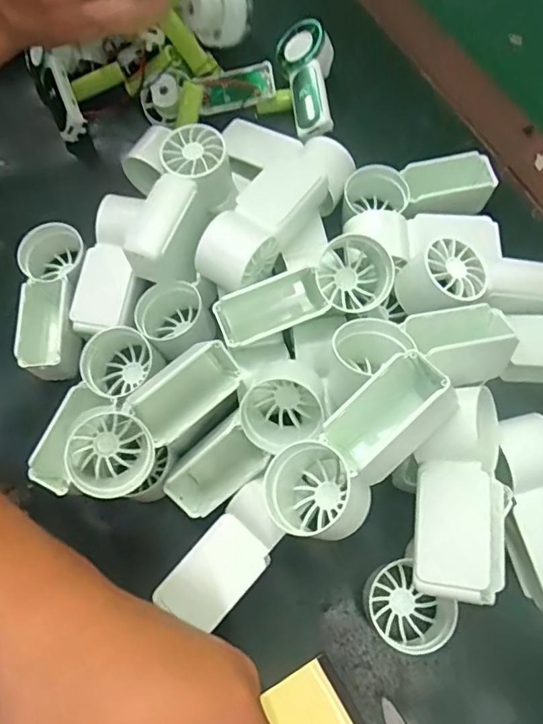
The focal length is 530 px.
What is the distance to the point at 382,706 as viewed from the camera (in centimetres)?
26.1

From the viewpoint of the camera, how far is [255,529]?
26.3 centimetres

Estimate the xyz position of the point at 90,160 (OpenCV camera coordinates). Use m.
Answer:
(-0.134, -0.149, 0.395)

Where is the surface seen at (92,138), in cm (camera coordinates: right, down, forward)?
(-13.1, -16.4, 39.1)

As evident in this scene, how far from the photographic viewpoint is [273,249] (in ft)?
0.974

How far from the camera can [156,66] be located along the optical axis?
1.220 feet

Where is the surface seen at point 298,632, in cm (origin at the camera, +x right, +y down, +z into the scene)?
(1.4, 13.9, 27.4)

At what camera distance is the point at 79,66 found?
0.404 meters

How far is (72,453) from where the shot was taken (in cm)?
26.7

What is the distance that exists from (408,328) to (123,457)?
16.0 cm

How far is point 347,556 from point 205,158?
0.238m

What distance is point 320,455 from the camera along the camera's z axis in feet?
0.850

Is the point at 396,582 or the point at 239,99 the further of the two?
the point at 239,99

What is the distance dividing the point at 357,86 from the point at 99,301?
1.396 feet

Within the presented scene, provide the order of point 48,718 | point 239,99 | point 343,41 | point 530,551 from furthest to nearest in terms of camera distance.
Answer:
point 343,41 → point 239,99 → point 530,551 → point 48,718

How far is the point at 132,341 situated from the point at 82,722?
20.2 cm

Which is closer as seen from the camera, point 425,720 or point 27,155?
point 425,720

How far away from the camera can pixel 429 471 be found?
0.243 m

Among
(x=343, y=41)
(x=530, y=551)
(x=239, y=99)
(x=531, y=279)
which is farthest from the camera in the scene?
(x=343, y=41)

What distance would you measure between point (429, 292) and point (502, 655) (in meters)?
0.185

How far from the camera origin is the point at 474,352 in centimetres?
25.7

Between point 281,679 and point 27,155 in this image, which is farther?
point 27,155

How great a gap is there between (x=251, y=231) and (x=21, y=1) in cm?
16.8
